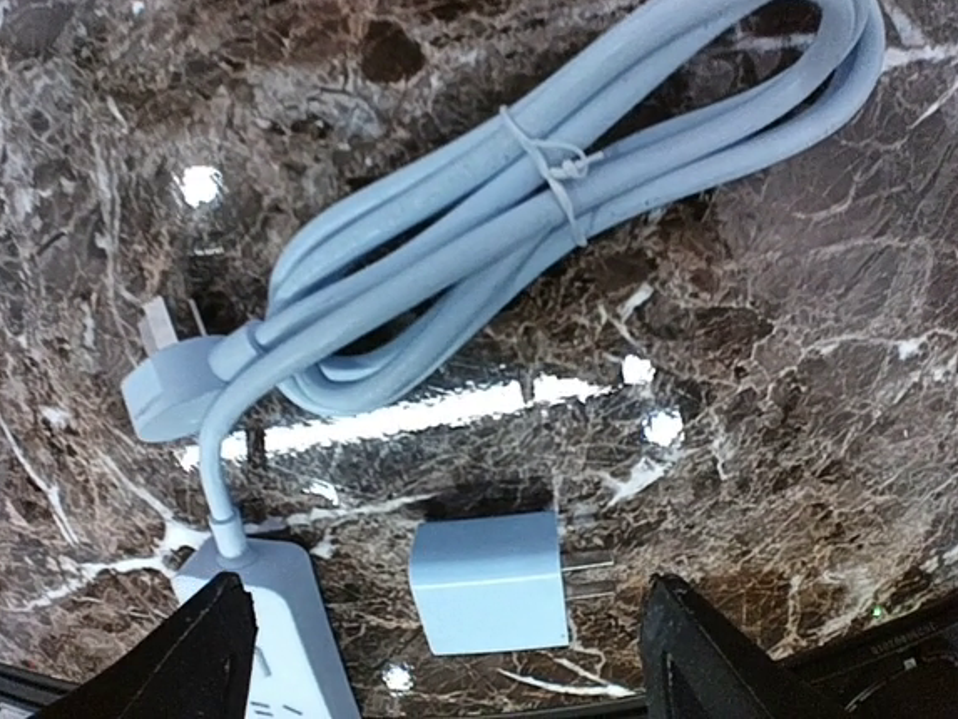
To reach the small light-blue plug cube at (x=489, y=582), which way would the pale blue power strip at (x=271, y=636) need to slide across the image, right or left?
right

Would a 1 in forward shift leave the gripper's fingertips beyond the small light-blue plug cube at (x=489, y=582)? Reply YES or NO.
NO

